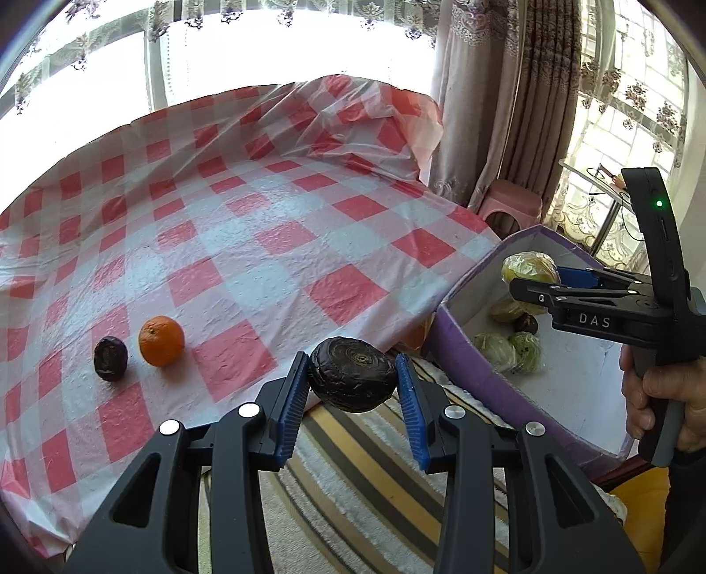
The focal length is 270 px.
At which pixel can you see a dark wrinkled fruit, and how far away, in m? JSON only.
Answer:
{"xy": [351, 373], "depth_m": 0.107}

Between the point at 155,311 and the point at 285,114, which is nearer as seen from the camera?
the point at 155,311

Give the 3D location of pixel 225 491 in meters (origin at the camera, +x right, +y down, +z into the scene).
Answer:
(-0.028, 0.043, 0.043)

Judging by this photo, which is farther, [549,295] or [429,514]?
[549,295]

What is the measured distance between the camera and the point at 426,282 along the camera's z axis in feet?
0.84

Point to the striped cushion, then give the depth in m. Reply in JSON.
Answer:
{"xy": [353, 468], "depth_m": 0.128}

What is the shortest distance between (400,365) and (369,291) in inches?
5.40

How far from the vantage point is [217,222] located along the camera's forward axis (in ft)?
1.06

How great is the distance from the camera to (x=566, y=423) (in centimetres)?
24.3

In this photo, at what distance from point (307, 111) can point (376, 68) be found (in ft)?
1.64

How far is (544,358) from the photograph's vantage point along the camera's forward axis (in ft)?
1.04

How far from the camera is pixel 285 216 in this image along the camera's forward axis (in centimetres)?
33.1

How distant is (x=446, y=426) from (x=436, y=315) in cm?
17.1

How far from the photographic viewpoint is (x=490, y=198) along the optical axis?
105.8cm

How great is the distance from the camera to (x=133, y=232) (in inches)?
12.37

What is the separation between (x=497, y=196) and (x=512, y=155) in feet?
1.67

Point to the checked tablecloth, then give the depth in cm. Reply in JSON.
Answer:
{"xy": [265, 247], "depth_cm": 28.4}

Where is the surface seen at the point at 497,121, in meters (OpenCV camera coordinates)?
(0.562, -0.677, 0.805)

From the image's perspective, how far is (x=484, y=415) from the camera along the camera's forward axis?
6.74 inches

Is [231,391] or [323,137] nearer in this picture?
[231,391]
